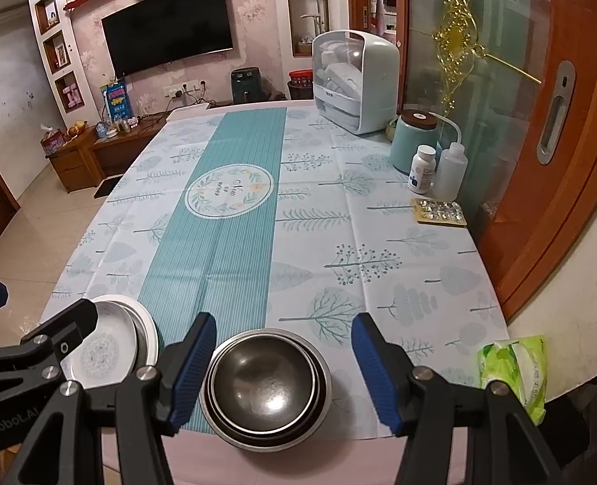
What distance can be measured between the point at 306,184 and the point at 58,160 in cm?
243.6

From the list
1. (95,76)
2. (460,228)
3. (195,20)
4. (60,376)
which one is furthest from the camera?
(95,76)

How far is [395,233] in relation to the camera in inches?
18.18

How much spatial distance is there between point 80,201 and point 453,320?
259.2 cm

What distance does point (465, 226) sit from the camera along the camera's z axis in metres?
0.464

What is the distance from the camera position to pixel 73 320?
9.3cm

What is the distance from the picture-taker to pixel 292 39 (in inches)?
61.51

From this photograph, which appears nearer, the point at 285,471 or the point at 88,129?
the point at 285,471

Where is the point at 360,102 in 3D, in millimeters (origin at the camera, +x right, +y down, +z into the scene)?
(157, -343, 625)

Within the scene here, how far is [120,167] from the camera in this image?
1.965m

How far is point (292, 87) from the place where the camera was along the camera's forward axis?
1.620m

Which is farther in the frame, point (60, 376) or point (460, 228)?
point (460, 228)

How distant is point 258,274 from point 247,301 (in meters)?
0.048

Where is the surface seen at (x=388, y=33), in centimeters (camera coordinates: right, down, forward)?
(51.0, -114.0, 117.5)

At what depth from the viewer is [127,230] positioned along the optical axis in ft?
1.650

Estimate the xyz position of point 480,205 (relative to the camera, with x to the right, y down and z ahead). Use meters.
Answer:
(0.377, -0.077, 0.494)

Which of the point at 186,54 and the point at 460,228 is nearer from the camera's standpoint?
the point at 460,228

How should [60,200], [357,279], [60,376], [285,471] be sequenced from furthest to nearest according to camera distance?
[60,200]
[357,279]
[285,471]
[60,376]

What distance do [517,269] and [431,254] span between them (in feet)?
0.491

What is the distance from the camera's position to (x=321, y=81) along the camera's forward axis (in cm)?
70.2

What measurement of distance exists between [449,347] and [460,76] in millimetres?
512

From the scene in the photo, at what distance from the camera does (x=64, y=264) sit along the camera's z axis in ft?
4.568

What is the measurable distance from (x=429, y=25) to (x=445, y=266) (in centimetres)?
59.9
